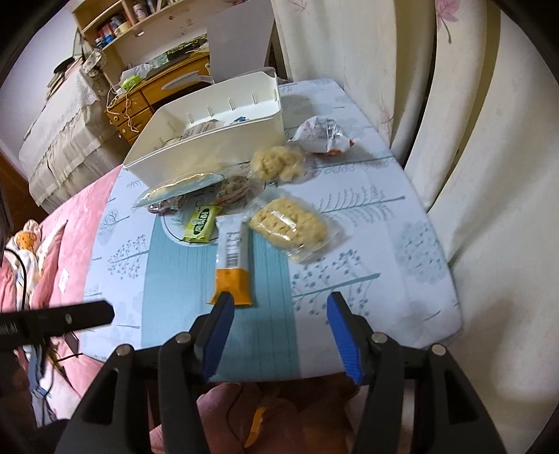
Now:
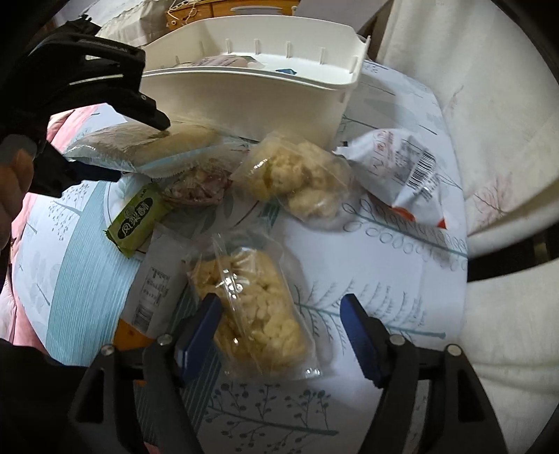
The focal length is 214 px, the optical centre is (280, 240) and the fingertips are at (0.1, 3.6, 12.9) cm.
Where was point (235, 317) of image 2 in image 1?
[283, 223]
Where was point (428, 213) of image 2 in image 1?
[343, 143]
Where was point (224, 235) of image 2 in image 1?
[258, 200]
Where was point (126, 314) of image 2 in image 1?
[220, 265]
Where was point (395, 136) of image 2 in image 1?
[310, 121]
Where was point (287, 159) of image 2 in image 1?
[269, 156]
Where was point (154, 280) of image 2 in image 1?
[231, 238]
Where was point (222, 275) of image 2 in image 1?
[267, 213]
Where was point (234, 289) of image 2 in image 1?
[277, 213]
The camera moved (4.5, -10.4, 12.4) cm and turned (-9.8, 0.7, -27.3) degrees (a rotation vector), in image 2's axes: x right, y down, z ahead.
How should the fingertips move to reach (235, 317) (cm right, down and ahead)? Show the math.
Match in image 1: (283, 223)
Lens distortion: small
Corrected for the turn = (283, 223) rotated by (9.8, -0.7, 27.3) degrees = (297, 189)
Disparity in y = 189 - 317 = -128 px
Pixels from centre = 189 - 240 = -51 px
Depth = (focal length * move down - pixels from centre * move ahead) / disparity = (214 * (-10.4) - (-51) * 12.4) / (-128) = (-2225.6 - (-632.4)) / (-128) = -1593.2 / (-128) = 12.4 cm
Right of the camera ≈ -2.8 cm
Down from the camera ≈ 4.8 cm
Offset = (right, down, depth) - fingertips = (-2.8, 4.8, 12.4) - (0.1, 3.6, 12.9) = (-2.9, 1.2, -0.5) cm
If I closed now, would that point be between the fingertips? maybe
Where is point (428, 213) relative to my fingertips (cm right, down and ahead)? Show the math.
Match in image 1: (343, 143)
Lens distortion: too large to triangulate
Depth ≈ 12.2 cm
Right of the camera ≈ 10.3 cm
Down from the camera ≈ -1.9 cm
Offset = (right, down, depth) - fingertips = (10.3, -1.9, 12.2) - (0.1, 3.6, 12.9) = (10.2, -5.5, -0.7) cm
If I closed now, would that point be between the fingertips? no
